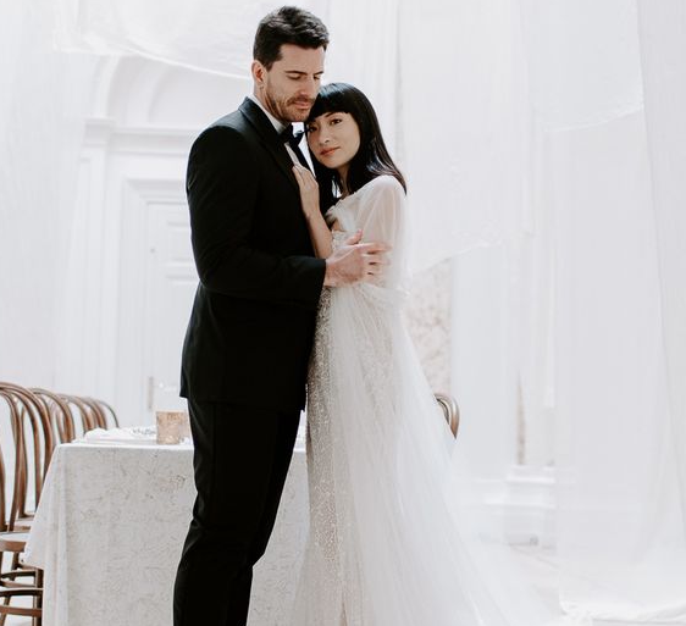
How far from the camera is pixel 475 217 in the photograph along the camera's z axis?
375 centimetres

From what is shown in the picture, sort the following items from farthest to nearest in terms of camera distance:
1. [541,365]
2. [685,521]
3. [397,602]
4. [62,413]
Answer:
[541,365]
[62,413]
[685,521]
[397,602]

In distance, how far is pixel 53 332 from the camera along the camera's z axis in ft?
19.7

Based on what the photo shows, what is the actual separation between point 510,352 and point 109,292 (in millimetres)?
2551

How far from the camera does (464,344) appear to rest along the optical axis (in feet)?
22.6

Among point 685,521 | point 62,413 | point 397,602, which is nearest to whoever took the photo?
point 397,602

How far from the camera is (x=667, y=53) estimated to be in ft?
10.1

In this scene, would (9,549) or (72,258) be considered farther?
(72,258)

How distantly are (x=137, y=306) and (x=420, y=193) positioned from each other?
153 inches

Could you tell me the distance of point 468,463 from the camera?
22.3 ft

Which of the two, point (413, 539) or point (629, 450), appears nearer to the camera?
point (413, 539)

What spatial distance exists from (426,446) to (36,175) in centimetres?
356

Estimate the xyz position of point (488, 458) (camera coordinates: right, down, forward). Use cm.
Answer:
(86, 86, 679)

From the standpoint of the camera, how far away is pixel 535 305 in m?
5.59

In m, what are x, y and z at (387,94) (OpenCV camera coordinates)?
(0.15, -0.74, 3.88)

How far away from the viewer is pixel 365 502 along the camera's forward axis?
2641 mm

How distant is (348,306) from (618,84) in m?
1.42

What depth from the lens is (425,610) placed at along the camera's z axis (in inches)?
106

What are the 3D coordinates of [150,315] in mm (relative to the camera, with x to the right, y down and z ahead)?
(-1230, 15, 7306)

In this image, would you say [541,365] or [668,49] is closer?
[668,49]

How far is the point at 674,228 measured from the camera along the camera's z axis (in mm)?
3096

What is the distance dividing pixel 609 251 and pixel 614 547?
1243 mm

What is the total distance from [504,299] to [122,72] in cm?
287
